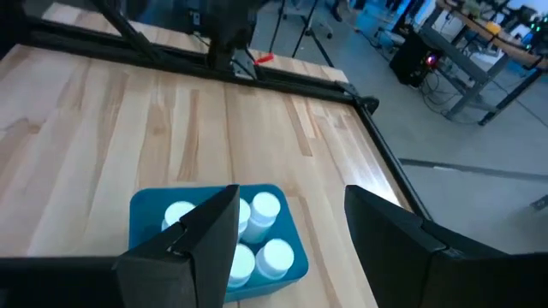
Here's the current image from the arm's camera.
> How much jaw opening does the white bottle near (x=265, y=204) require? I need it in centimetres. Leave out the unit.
2.9
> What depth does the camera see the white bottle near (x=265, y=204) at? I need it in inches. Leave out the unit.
13.5
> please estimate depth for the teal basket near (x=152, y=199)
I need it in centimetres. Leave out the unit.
32.1
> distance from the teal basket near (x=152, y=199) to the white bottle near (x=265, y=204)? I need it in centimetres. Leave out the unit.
13.2
